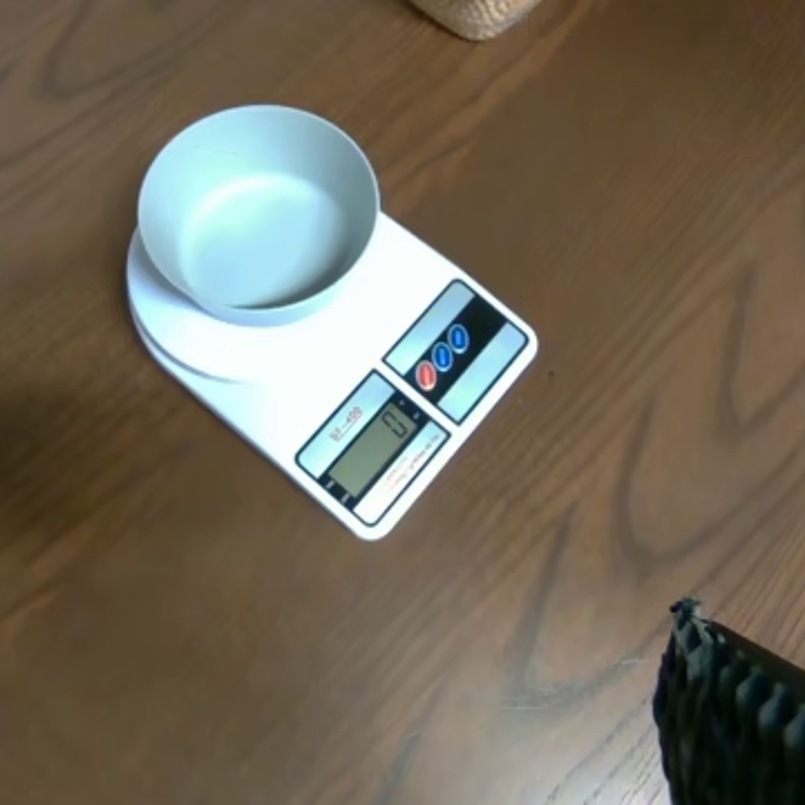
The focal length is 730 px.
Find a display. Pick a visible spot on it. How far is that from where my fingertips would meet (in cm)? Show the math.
Where the fingertips would meet: at (313, 659), depth ≈ 9.5 cm
Display: at (387, 434), depth ≈ 38.9 cm
Forward = object depth - fingertip depth = 38.9 - 9.5 = 29.4 cm
Right of the fingertips ≈ 3.7 cm
Down from the fingertips ≈ -1.6 cm
Distance = √(forward² + right² + down²) = √(29.4² + 3.7² + (-1.6)²) = 29.7 cm
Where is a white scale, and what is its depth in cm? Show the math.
Position in the image: (356, 390)
Opposite edges: (230, 423), (396, 224)
Size in the image = √((396 - 230)² + (423 - 224)²) = 259 px
Physical size ≈ 15.2 cm
Depth = focal length · physical size / size in the image = 730 · 15.2 / 259 = 42.8 cm
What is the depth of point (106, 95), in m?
0.489
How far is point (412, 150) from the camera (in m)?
0.470
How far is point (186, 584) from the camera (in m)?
0.383
